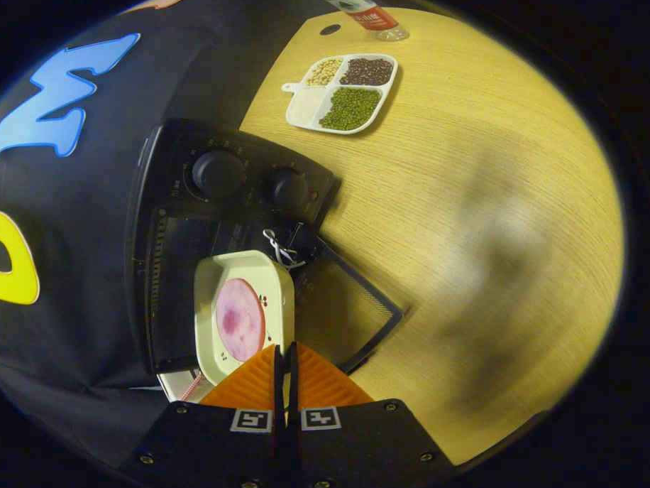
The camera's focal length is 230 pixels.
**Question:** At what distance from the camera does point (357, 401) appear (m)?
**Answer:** 0.074 m

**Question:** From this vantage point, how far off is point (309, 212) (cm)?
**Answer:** 23.6 cm

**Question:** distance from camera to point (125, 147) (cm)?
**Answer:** 26.4 cm

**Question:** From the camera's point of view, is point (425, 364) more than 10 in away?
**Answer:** no

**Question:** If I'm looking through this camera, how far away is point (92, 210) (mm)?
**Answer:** 275 mm

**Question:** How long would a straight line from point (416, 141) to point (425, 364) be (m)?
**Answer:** 0.238 m

